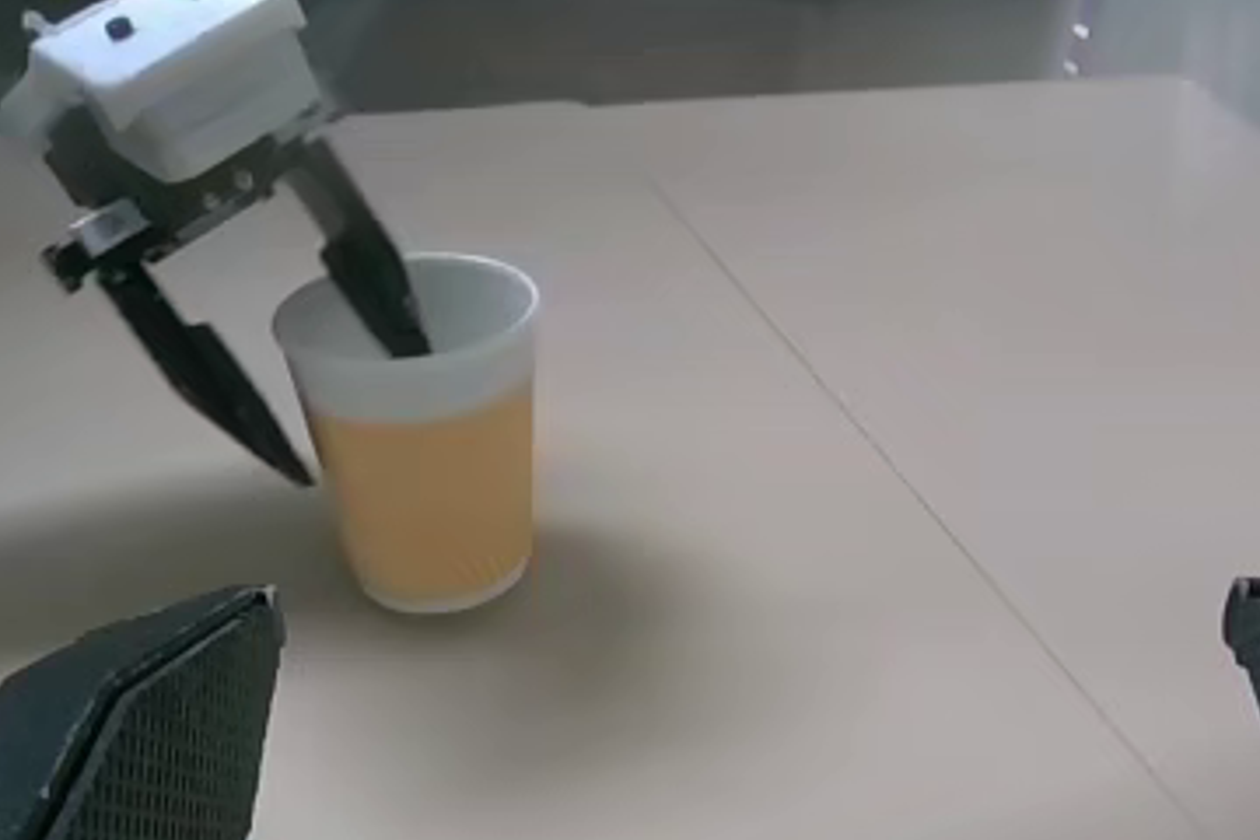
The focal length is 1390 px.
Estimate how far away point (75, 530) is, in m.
0.420
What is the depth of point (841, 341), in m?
0.561
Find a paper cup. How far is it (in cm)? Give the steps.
Position in the image: (421, 439)
Endpoints: (313, 434), (530, 434)
Apparent size = 530 - 313 = 217 px
True size ≈ 5.9 cm
Distance from the camera = focal length × true size / apparent size = 1390 × 5.9 / 217 = 37.8 cm
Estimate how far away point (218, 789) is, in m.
0.089
